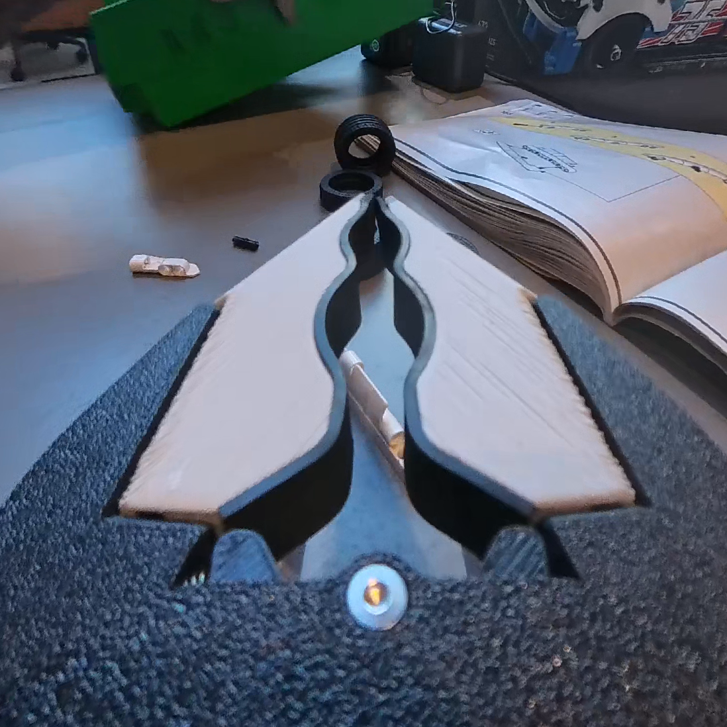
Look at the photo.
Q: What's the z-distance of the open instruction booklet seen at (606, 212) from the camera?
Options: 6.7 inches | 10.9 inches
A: 10.9 inches
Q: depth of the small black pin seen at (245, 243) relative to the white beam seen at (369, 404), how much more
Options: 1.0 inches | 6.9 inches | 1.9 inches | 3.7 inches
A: 3.7 inches
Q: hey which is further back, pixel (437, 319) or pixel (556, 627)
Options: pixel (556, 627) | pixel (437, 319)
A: pixel (437, 319)
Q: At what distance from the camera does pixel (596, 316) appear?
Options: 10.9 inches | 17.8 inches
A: 10.9 inches
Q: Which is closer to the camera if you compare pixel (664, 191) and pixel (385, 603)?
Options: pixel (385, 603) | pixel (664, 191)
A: pixel (385, 603)
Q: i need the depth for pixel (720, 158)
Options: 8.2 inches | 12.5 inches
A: 12.5 inches
